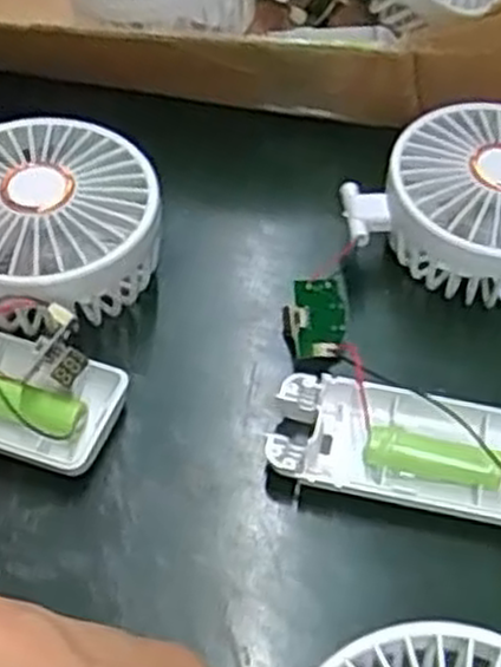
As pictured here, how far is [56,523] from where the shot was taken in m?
0.310

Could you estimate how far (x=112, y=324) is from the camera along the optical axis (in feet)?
1.203

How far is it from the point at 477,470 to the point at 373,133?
0.644 ft

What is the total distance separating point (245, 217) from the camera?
415mm

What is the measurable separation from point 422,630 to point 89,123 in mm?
241

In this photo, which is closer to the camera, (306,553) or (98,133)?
(306,553)

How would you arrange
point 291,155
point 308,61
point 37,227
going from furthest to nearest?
point 291,155
point 308,61
point 37,227

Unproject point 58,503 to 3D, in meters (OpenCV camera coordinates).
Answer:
(-0.067, 0.059, 0.316)

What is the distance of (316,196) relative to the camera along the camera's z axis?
1.382ft

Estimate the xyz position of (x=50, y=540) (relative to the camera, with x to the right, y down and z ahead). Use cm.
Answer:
(-6.7, 7.0, 30.6)

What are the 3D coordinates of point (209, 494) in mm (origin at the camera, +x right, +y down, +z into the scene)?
(-14, 57, 318)

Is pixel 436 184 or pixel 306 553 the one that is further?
pixel 436 184

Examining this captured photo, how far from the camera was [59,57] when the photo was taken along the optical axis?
425 mm

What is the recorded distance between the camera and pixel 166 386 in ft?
1.139

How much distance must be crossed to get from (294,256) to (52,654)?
8.79 inches

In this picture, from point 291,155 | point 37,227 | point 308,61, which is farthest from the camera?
point 291,155

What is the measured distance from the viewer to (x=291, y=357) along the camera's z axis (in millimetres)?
354

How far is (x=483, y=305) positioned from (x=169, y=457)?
0.473 ft

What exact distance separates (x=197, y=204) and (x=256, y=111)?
0.195 feet

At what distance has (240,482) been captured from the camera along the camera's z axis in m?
0.322

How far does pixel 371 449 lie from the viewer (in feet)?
1.037

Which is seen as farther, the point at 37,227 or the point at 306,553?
the point at 37,227
